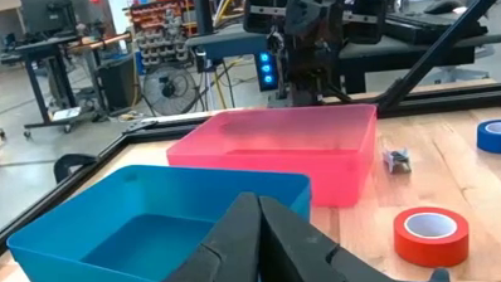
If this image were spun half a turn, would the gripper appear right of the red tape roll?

yes

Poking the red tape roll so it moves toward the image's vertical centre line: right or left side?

right

